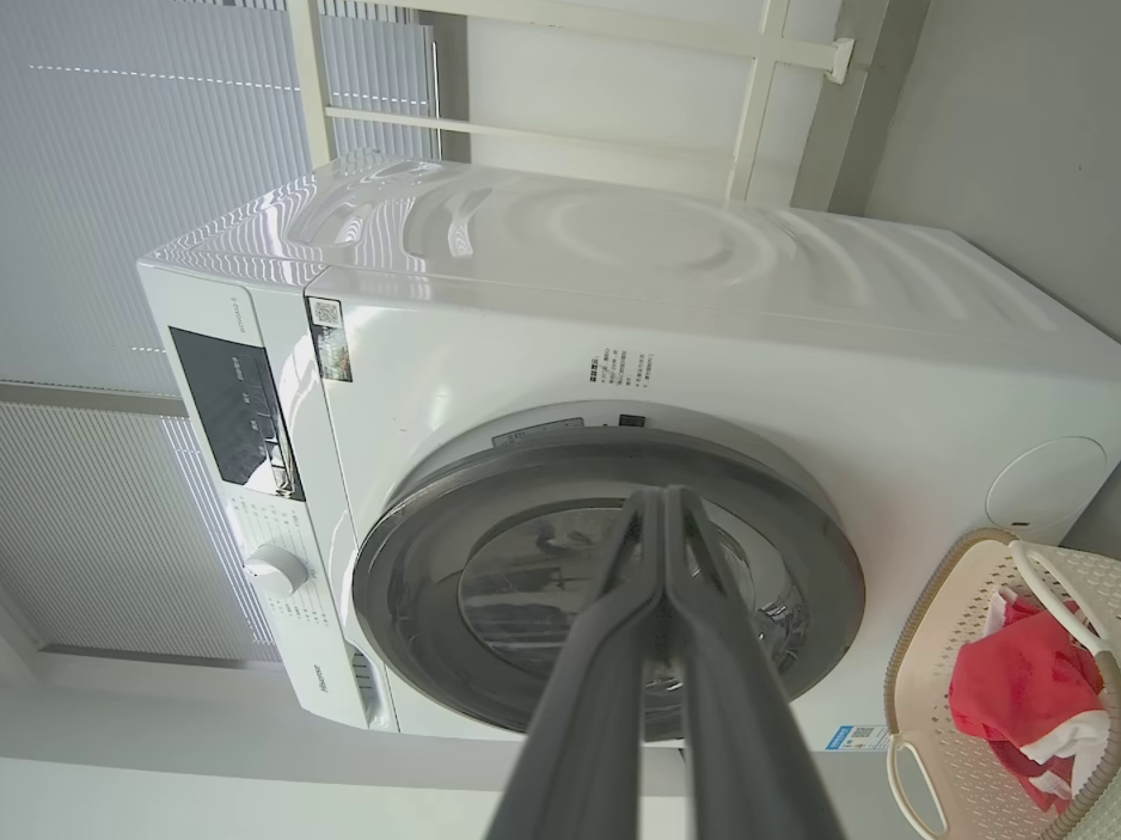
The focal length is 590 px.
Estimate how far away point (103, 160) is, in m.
1.182
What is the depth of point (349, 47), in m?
1.025
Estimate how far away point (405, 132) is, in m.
1.098
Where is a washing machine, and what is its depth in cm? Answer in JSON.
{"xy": [483, 347], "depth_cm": 42.1}
